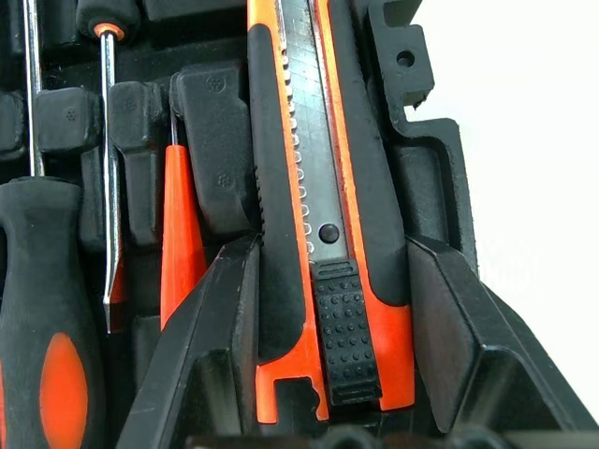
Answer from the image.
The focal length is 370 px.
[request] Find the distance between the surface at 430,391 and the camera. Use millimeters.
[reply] 79 millimeters or so.
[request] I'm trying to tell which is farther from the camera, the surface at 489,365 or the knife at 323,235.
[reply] The knife at 323,235 is further.
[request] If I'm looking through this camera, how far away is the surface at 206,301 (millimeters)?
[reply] 71 millimeters from the camera.
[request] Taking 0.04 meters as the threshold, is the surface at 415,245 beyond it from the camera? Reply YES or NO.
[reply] YES
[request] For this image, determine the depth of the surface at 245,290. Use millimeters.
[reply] 78 millimeters, roughly.
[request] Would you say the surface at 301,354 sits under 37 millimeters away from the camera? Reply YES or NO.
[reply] NO
